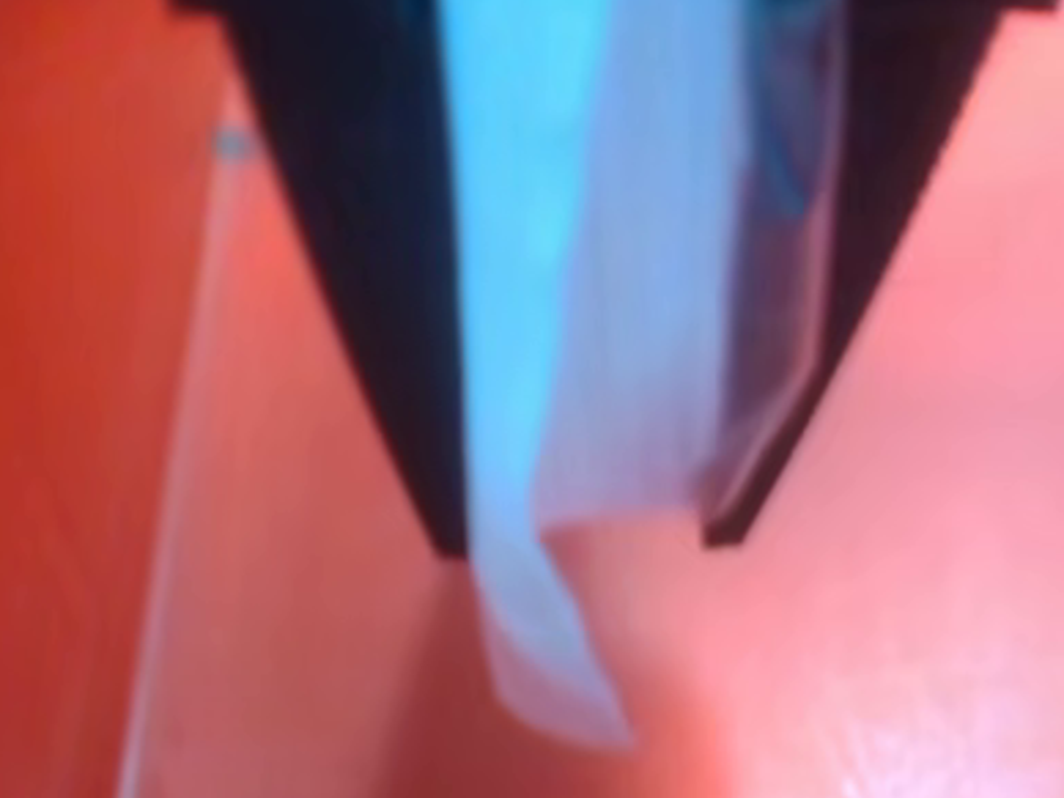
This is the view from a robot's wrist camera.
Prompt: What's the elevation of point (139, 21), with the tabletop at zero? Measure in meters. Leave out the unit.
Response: 0.022

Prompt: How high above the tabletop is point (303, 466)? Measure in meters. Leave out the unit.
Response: 0.000

